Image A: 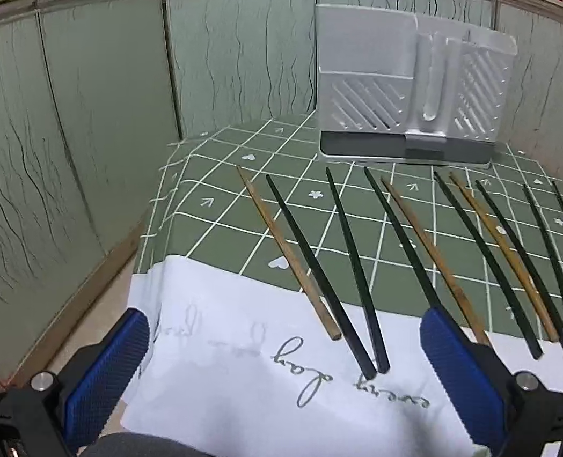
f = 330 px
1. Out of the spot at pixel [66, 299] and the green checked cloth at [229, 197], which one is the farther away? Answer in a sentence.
In this photo, of the spot at pixel [66, 299] and the green checked cloth at [229, 197], the more distant one is the spot at pixel [66, 299].
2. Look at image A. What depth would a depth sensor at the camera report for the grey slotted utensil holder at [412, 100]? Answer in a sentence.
From the lens, the grey slotted utensil holder at [412, 100] is about 33.6 cm away.
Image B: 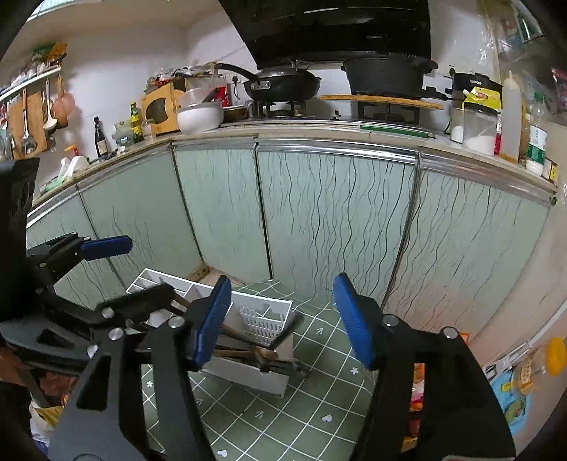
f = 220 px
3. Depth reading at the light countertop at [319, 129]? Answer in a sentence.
From where the picture was taken, the light countertop at [319, 129] is about 49.8 cm away.
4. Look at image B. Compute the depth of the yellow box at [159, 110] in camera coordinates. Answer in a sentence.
The camera sees the yellow box at [159, 110] at a depth of 96.0 cm.
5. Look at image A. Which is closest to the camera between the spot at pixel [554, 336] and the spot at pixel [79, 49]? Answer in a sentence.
Depth-wise, of the spot at pixel [554, 336] and the spot at pixel [79, 49], the nearer is the spot at pixel [554, 336].
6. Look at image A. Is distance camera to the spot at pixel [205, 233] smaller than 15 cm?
no
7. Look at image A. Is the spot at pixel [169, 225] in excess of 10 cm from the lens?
yes
